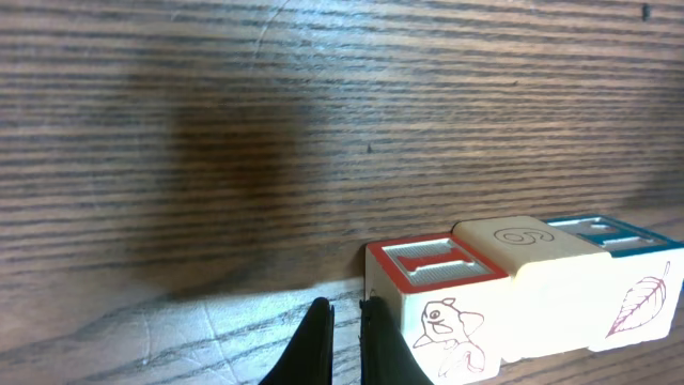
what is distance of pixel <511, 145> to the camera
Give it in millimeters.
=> 110 mm.
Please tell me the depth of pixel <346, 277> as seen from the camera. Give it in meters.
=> 0.109 m.
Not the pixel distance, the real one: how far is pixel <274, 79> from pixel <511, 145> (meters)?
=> 0.076 m.
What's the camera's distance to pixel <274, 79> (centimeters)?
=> 8.9 cm.
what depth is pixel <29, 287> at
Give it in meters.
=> 0.088 m.
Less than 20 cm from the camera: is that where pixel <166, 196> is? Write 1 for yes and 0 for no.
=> 1
